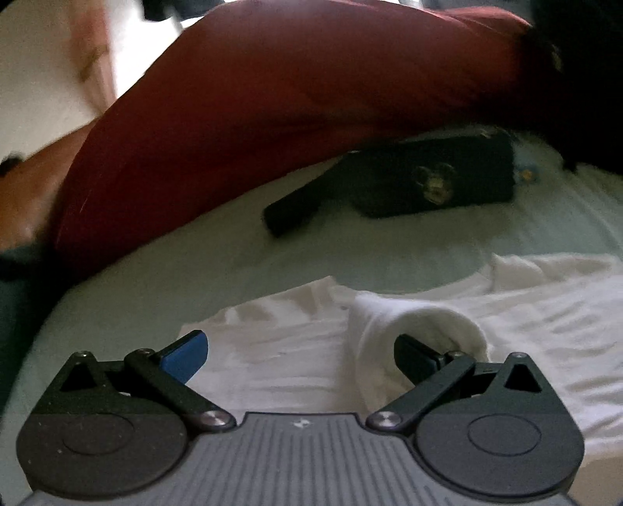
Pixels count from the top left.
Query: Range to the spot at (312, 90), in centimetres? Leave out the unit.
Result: 44.5
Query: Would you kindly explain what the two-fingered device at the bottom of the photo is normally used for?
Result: It is normally used for grasping and holding objects.
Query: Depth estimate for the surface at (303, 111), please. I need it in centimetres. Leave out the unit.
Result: 47.7
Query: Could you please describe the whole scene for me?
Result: A gripper with two dark fingers points towards a crumpled white cloth item on a pale, sheet-like surface. Behind it lies a dark item with a shiny emblem, and a large red fabric shape stretches across the background. The lighting is fairly dim, with a brighter area at the upper left.
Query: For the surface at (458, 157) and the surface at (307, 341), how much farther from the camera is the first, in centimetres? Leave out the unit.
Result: 4.2
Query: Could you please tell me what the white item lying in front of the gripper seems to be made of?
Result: Soft fabric, possibly cotton
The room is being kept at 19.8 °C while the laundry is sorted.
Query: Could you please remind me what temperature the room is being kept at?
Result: The room is being kept at 19.8 °C.
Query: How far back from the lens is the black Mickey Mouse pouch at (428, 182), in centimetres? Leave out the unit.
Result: 29.0
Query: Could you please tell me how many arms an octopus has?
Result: An octopus has eight arms.
